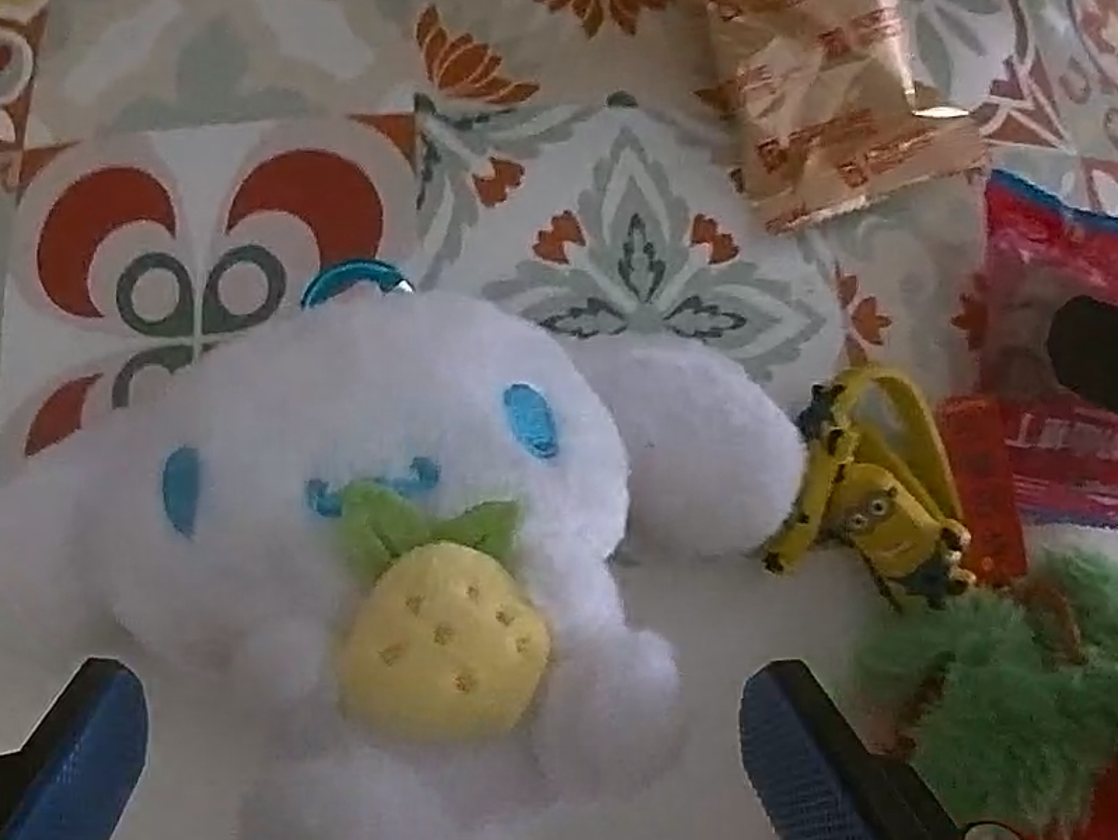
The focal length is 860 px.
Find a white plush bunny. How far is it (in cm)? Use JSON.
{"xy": [370, 515], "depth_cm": 10.8}
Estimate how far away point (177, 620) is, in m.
0.114
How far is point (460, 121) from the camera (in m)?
0.178
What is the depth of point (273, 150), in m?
0.177
